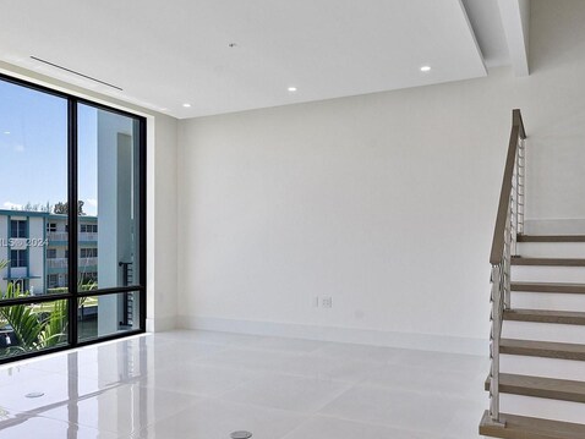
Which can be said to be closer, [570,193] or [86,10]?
[86,10]

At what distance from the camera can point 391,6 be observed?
3504 millimetres

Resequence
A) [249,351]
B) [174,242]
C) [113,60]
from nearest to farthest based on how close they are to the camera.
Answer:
[113,60] < [249,351] < [174,242]

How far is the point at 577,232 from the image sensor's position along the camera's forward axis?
473cm

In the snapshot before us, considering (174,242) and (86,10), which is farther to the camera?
(174,242)

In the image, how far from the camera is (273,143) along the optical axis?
244 inches

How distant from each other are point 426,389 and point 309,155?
303 centimetres

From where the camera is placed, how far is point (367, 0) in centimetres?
341

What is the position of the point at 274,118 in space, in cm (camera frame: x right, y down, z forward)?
(-22, -122, 620)

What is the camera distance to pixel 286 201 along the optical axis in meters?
6.09

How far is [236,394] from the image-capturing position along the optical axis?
12.5 feet

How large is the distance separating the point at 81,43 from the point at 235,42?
4.04 feet

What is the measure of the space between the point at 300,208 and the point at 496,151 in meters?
2.19

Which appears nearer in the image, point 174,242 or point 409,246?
point 409,246

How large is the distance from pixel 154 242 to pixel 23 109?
2.14 m

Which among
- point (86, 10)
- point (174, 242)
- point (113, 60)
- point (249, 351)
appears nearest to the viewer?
point (86, 10)

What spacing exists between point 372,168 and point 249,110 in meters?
1.77

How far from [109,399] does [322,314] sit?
2766 millimetres

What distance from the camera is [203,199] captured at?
6653mm

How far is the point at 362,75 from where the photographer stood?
4.91 meters

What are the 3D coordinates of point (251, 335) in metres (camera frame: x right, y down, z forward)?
(-0.50, 1.42, 6.13)

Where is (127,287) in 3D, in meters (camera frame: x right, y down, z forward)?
(-2.01, 0.84, 6.14)

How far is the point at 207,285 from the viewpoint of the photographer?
6.58 metres
